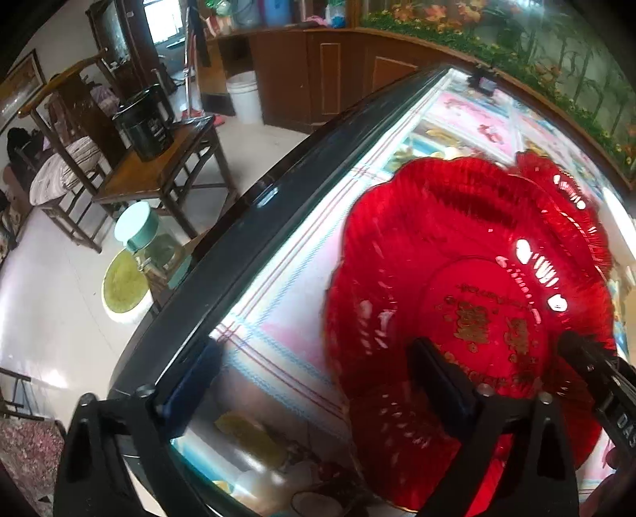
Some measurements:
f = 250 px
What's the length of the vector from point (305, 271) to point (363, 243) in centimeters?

Roughly 3.8 cm.

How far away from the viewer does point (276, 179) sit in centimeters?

Roughly 17.9 cm.

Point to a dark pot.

(145, 123)

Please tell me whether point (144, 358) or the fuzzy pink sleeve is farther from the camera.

Not in view.

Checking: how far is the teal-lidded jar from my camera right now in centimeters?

Roughly 26.0 cm.

